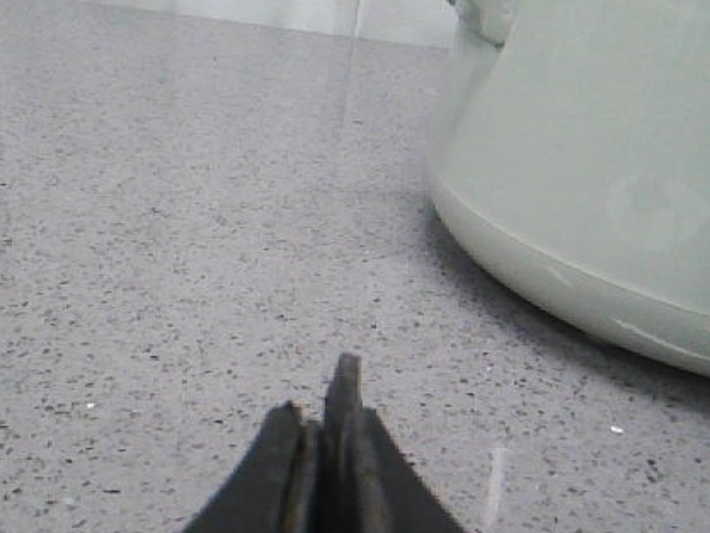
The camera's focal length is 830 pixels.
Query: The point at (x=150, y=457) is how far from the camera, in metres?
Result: 0.219
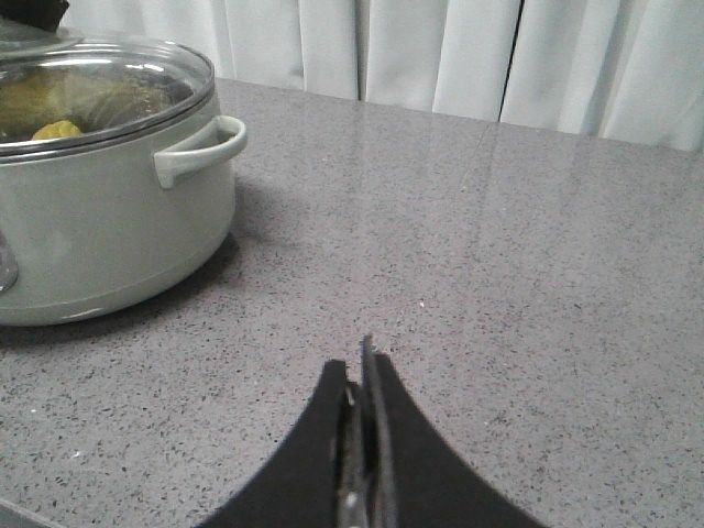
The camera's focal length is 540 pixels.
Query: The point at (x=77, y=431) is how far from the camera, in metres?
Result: 0.314
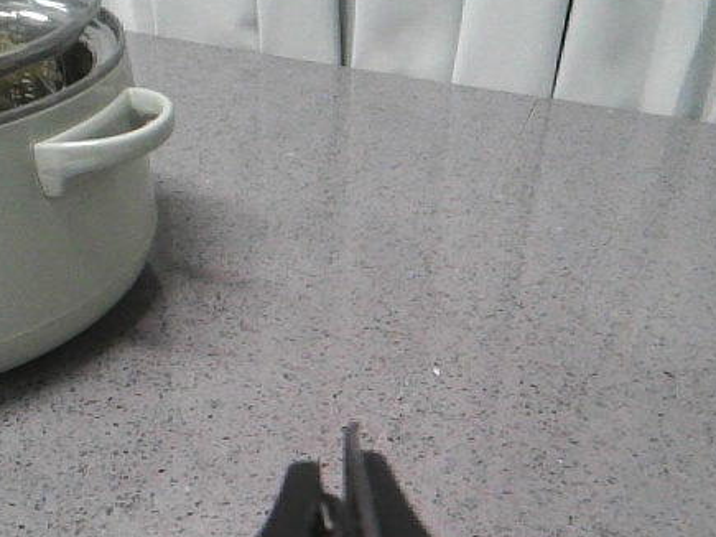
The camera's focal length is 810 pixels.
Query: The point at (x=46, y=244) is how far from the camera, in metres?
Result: 0.356
